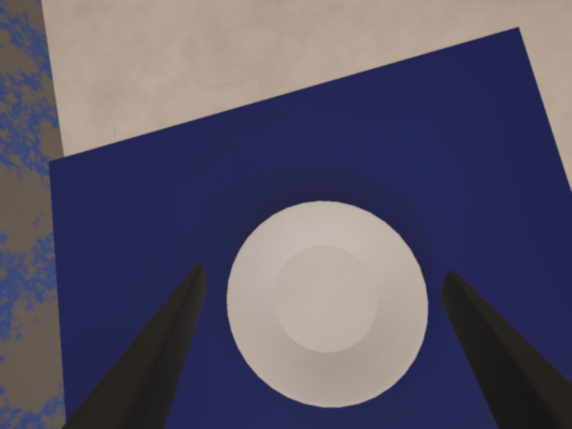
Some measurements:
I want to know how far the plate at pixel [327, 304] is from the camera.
Somewhere near 25.6 centimeters.
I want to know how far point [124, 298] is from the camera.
Somewhere near 29.9 centimeters.
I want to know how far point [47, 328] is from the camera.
Somewhere near 59.0 centimeters.
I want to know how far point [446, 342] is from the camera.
Somewhere near 23.8 centimeters.
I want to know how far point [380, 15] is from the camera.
Somewhere near 27.8 centimeters.
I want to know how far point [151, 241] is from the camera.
Somewhere near 30.0 centimeters.
